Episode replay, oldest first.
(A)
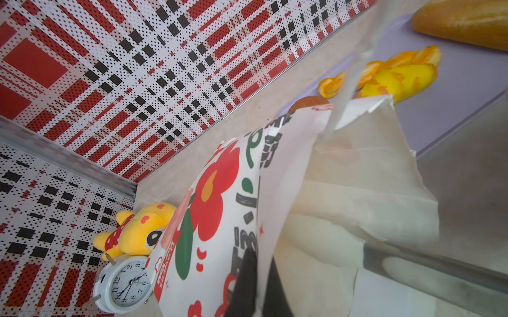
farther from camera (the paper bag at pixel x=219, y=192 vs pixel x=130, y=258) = pixel x=130, y=258
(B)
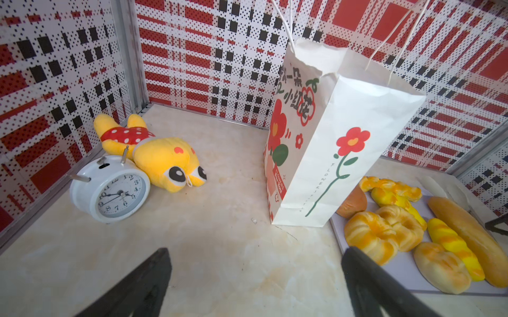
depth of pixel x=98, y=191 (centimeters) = 23
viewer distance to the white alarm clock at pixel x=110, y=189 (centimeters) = 25
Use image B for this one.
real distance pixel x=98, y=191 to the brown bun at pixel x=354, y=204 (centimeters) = 44
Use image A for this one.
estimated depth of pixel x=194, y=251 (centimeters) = 13
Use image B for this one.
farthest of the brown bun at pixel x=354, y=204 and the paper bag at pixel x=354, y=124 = brown bun
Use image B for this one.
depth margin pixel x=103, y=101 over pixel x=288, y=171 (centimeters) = 15
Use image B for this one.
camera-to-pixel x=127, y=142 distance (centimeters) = 31
